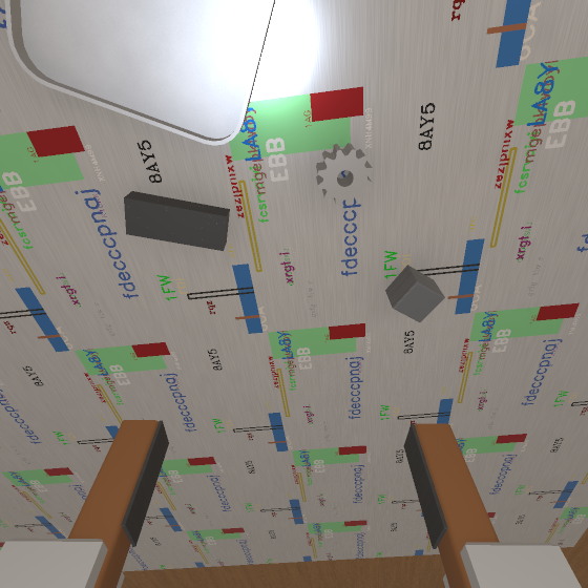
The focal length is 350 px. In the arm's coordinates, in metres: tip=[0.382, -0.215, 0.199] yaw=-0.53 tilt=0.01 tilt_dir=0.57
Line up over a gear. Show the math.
Gear: pixel (350, 181)
Spot straight below the gripper: (289, 222)
Gap right in the image ≈ 0.042 m
Gap up in the image ≈ 0.037 m
Image right, in the arm's axes = (cos(yaw), sin(yaw)) = (cos(-0.53), sin(-0.53)) = (0.863, -0.506)
Image up, in the arm's axes = (-sin(yaw), cos(yaw)) = (0.506, 0.863)
Move = gap right · image right + gap up · image up = 0.042 · (0.863, -0.506) + 0.037 · (0.506, 0.863) = (0.055, 0.011) m
Target = tip + move = (0.382, -0.215) + (0.055, 0.011) = (0.437, -0.204) m
Distance to move = √(0.055² + 0.011²) = 0.056 m
Lined up to begin with (within 0.02 m)? 0.056 ≥ 0.02, so no
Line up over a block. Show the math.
Block: pixel (175, 221)
Spot straight below the gripper: (289, 222)
Gap right in the image ≈ -0.083 m
Gap up in the image ≈ 0.006 m
Image right, in the arm's axes = (cos(yaw), sin(yaw)) = (cos(-0.53), sin(-0.53)) = (0.863, -0.506)
Image up, in the arm's axes = (-sin(yaw), cos(yaw)) = (0.506, 0.863)
Move = gap right · image right + gap up · image up = -0.083 · (0.863, -0.506) + 0.006 · (0.506, 0.863) = (-0.069, 0.047) m
Target = tip + move = (0.382, -0.215) + (-0.069, 0.047) = (0.313, -0.168) m
Distance to move = √((-0.069)² + 0.047²) = 0.083 m
Lined up to begin with (within 0.02 m)? 0.083 ≥ 0.02, so no
